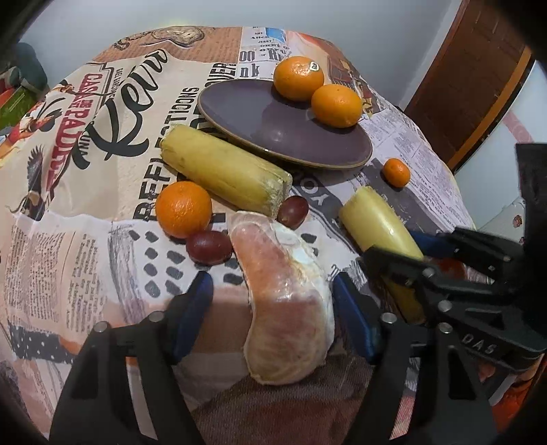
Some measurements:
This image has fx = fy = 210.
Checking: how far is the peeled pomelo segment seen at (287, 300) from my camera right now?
10.1 cm.
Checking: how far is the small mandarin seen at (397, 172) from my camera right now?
19.7 cm.
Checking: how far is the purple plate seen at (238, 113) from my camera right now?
20.2 cm.
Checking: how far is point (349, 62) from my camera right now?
42.4 cm.
